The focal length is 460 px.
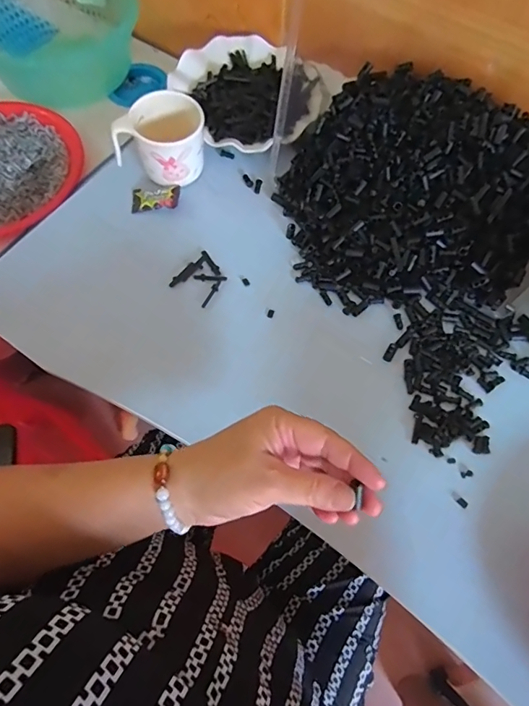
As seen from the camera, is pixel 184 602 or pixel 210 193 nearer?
pixel 184 602

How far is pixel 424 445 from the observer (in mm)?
422

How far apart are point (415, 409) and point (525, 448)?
0.11 metres

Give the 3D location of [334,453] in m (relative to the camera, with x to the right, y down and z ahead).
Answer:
(0.045, 0.064, 0.291)

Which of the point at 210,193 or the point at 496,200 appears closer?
the point at 496,200

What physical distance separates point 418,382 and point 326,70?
0.41 m

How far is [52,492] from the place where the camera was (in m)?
0.30

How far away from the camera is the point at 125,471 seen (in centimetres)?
30.6

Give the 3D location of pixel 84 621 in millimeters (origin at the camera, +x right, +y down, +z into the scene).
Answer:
(-92, 137, 233)

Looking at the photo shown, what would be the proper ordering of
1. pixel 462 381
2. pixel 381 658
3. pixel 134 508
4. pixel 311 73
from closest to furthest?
pixel 134 508, pixel 462 381, pixel 311 73, pixel 381 658

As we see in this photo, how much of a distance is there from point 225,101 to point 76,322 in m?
0.32

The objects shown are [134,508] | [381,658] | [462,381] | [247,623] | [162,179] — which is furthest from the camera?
[381,658]

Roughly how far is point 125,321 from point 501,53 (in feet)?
1.51

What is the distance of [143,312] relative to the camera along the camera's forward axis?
1.527 ft

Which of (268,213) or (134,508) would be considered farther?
(268,213)

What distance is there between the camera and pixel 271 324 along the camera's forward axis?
0.47m

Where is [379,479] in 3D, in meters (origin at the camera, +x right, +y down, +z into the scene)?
(0.071, 0.079, 0.283)

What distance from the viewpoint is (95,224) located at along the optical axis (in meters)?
0.50

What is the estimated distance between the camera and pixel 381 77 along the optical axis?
50.6 cm

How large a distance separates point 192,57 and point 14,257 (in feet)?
1.10

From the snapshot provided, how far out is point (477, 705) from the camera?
0.87m

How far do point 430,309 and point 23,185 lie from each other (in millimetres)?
525

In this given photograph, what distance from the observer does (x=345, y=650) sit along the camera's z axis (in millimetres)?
498
